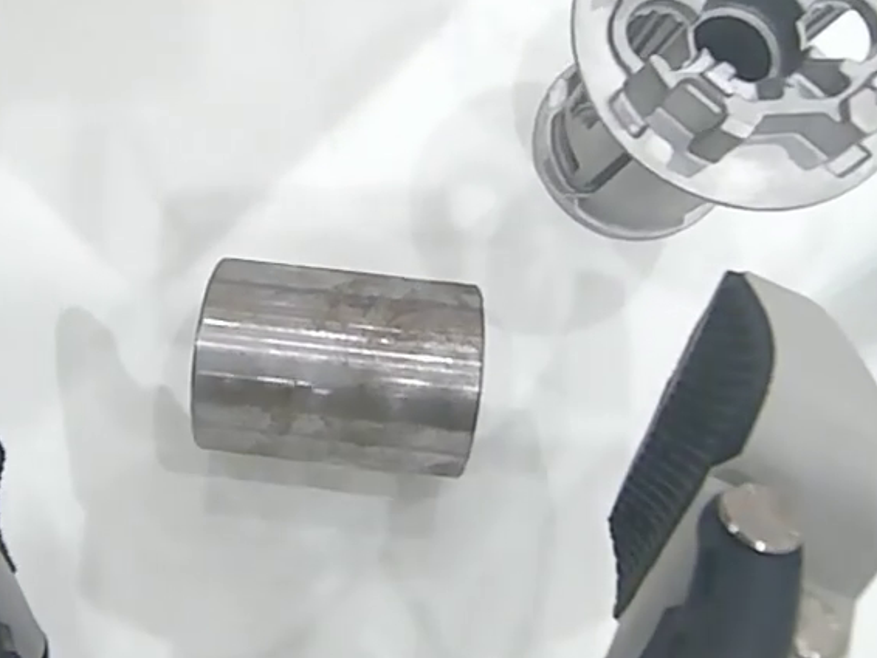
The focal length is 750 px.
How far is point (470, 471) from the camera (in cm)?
16.4
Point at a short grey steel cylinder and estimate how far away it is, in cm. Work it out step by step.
Position in the image: (355, 369)
Edge pixels: (194, 352), (481, 383)
Apparent size = √((481 − 194)² + (383 − 352)²) = 289 px
Actual size ≈ 5.0 cm
Depth = focal length × actual size ÷ apparent size = 750 × 5.0 ÷ 289 = 13.0 cm
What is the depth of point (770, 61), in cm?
12.3
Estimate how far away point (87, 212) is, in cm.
17.3
